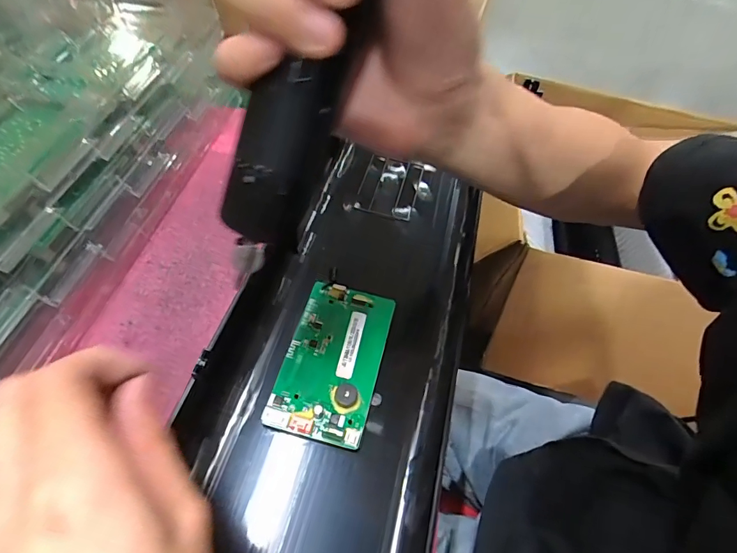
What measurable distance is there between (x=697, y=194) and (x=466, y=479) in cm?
39.6

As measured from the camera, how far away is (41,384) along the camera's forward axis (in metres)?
0.148

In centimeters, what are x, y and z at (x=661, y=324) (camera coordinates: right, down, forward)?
(46.8, 7.6, 70.0)

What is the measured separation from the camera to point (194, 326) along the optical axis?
30.2 centimetres

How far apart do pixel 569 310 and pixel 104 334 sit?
2.209ft

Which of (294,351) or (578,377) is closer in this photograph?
(294,351)

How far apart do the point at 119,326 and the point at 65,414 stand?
0.175 m

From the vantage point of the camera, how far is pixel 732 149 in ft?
0.908

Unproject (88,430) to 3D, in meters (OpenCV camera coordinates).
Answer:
(-0.086, 0.047, 0.134)

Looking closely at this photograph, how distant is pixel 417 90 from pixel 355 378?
6.90 inches

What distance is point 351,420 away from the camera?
0.863ft

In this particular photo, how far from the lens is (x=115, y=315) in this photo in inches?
11.83

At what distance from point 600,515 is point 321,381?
0.976ft

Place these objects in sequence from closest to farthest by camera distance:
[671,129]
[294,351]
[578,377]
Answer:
[294,351] → [578,377] → [671,129]

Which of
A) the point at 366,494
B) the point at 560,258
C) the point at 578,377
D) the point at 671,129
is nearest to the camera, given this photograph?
the point at 366,494

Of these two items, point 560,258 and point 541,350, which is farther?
point 541,350

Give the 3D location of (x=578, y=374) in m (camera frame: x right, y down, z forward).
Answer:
(0.366, 0.171, 0.763)

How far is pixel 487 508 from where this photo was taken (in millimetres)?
437

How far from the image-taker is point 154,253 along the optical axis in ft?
1.107

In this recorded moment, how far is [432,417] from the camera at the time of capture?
27.2 cm

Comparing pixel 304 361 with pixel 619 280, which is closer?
pixel 304 361

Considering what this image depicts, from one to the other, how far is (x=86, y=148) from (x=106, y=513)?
253 mm

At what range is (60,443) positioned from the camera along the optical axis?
0.129 meters
